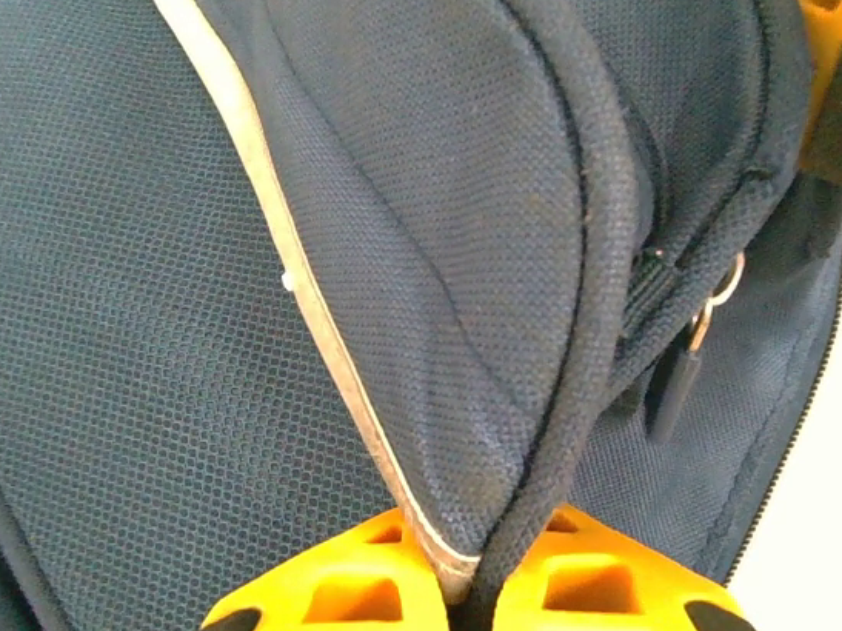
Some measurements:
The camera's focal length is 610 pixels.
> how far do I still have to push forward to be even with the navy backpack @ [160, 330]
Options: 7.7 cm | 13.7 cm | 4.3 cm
4.3 cm
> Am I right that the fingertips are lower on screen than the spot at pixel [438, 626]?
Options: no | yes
no
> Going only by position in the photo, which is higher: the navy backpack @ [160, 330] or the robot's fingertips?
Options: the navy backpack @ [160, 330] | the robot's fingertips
the navy backpack @ [160, 330]
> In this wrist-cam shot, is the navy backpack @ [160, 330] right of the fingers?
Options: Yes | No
No
